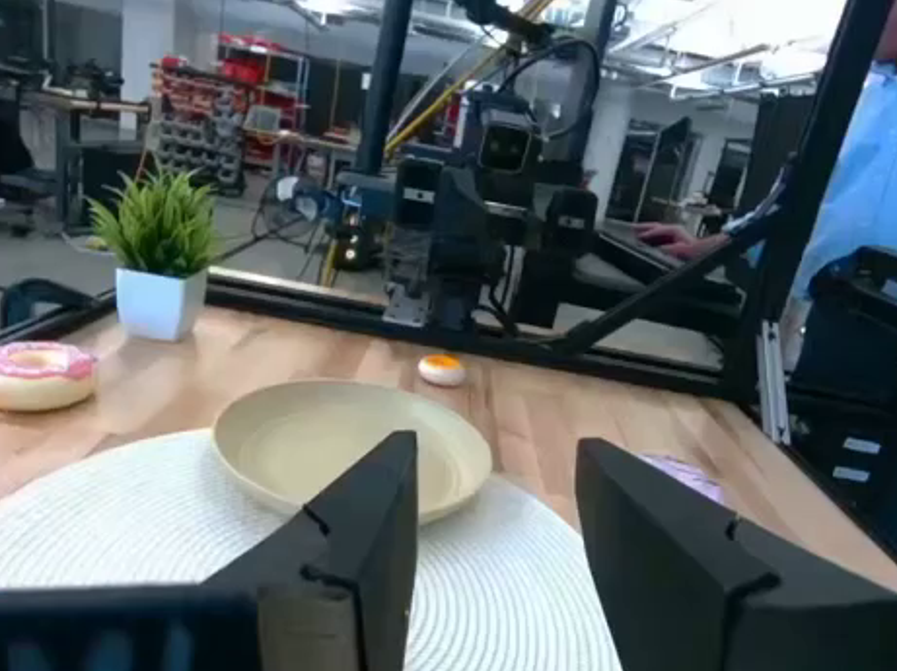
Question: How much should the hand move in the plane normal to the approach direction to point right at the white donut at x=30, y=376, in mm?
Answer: To center the white donut at x=30, y=376 on the tool axis, the gripper moves 295 millimetres left and 105 millimetres down.

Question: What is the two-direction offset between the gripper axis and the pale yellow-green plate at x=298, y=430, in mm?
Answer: The alignment correction needed for the pale yellow-green plate at x=298, y=430 in the gripper's frame is 122 millimetres left and 158 millimetres down.

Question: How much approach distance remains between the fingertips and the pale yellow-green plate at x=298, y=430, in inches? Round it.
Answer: The forward distance from the fingertips along the approach axis to the pale yellow-green plate at x=298, y=430 is 13 inches.

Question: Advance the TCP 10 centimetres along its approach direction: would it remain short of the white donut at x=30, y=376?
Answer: yep

